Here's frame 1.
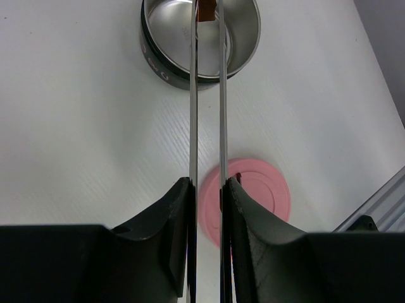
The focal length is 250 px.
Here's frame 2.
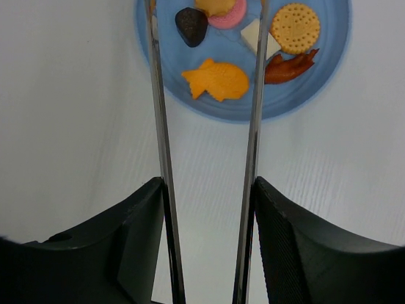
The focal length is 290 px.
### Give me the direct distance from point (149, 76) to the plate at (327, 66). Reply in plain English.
roughly 0.173 metres

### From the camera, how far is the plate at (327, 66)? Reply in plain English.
It's 0.269 metres away.

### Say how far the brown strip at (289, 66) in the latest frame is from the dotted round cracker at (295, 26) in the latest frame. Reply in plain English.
They're about 0.039 metres apart.

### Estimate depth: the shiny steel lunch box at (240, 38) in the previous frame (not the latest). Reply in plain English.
That's 0.279 metres.

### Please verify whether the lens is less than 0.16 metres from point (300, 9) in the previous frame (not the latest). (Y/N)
N

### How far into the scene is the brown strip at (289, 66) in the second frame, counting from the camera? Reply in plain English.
Depth: 0.267 metres.

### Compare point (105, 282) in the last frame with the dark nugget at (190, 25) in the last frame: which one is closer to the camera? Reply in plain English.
It's point (105, 282) in the last frame.

